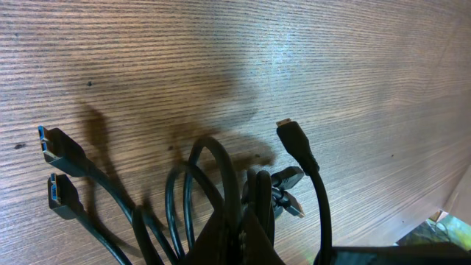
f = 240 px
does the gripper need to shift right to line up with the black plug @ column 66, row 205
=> nope
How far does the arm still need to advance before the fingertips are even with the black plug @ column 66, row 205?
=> 1.5 cm
